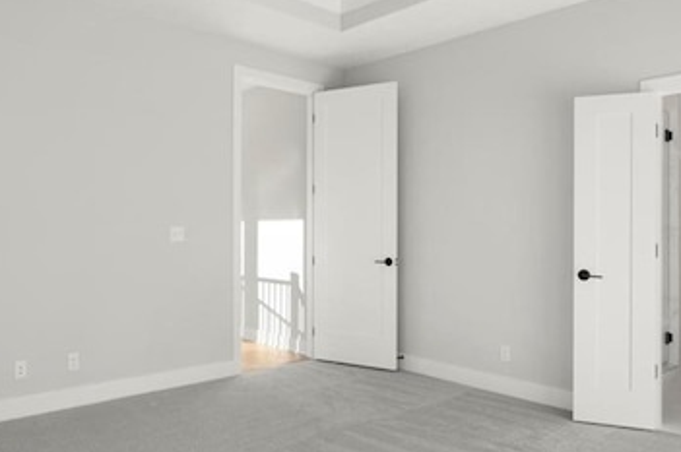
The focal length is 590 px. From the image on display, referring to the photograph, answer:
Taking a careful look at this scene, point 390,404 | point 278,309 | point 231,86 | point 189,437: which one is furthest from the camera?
point 278,309

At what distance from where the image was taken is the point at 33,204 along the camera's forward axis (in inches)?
154

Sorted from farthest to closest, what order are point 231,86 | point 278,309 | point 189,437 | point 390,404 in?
point 278,309, point 231,86, point 390,404, point 189,437

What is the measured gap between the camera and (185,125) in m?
4.69

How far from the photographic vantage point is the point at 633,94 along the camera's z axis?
3.82 meters

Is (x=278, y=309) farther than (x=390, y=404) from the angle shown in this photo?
Yes

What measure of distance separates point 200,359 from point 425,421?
194 cm

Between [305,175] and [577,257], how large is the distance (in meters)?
2.92

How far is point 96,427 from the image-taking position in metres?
3.61

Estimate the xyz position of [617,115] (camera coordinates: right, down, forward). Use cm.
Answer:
(177, -71, 383)

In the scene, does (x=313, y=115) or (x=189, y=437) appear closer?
(x=189, y=437)

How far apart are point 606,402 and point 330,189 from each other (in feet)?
9.49

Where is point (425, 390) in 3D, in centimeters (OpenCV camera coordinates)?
(65, 127, 454)

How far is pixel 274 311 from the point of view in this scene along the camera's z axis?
643 centimetres

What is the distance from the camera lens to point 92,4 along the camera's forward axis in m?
4.17

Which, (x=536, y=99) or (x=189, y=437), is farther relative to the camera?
(x=536, y=99)

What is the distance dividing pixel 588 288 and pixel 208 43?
3.44 m

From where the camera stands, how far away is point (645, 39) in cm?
388

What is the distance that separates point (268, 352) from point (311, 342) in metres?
0.64

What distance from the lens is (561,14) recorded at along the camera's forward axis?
14.1ft

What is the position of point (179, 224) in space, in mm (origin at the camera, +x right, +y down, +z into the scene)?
(-1283, -13, 4660)

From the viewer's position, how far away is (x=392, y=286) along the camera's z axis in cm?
515

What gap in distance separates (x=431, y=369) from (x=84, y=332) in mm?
2772
